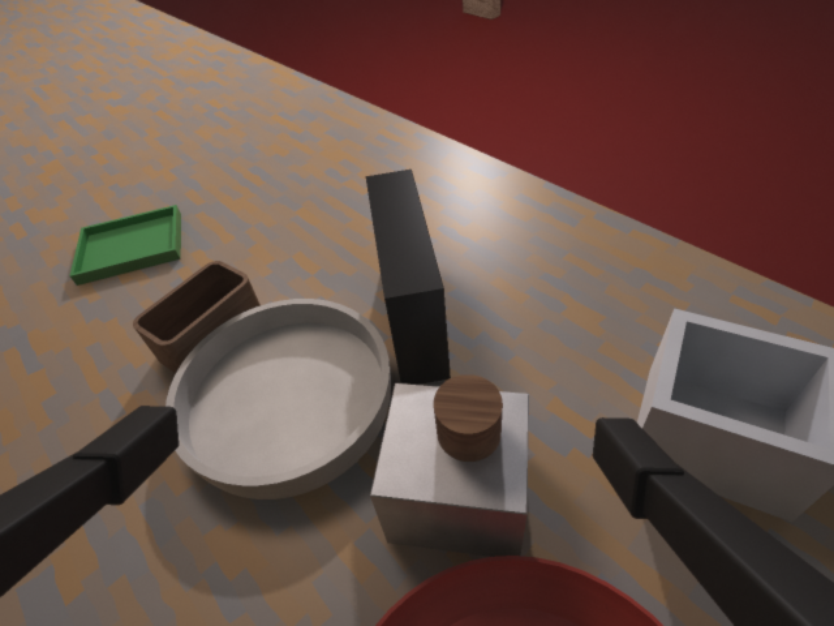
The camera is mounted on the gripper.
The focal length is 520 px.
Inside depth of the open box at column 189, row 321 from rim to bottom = 0.03m
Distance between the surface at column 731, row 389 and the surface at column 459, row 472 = 0.18m
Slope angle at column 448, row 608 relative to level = 41°
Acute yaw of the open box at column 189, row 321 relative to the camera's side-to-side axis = 55°
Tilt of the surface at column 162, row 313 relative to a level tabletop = 90°
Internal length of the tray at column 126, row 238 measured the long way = 0.08m
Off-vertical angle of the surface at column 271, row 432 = 90°
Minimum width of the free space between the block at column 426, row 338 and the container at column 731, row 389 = 0.11m
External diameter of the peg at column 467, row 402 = 0.03m
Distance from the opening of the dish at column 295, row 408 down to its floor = 0.02m
